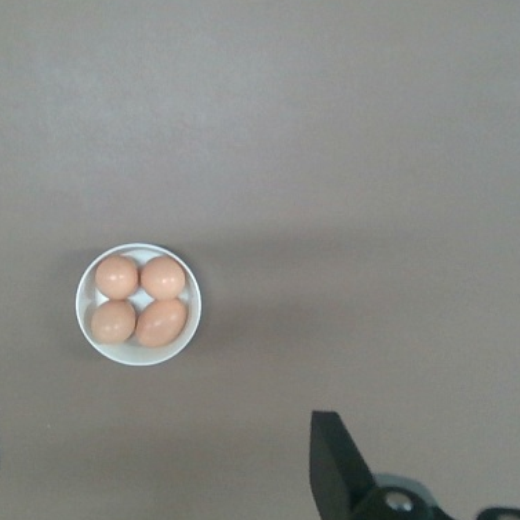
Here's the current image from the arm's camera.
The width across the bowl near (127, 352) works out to 12 cm.
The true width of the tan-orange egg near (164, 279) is 4 cm.
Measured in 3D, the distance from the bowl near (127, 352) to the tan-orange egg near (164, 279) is 8 cm.
